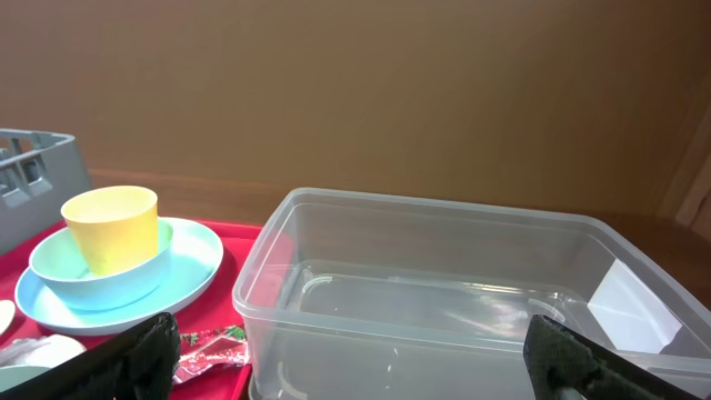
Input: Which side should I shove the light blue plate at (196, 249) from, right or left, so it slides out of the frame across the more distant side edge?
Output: left
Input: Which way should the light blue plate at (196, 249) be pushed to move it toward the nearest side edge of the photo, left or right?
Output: left
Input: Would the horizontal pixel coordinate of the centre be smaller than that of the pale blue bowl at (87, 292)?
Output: no
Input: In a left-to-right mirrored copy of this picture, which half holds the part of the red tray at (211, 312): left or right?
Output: right
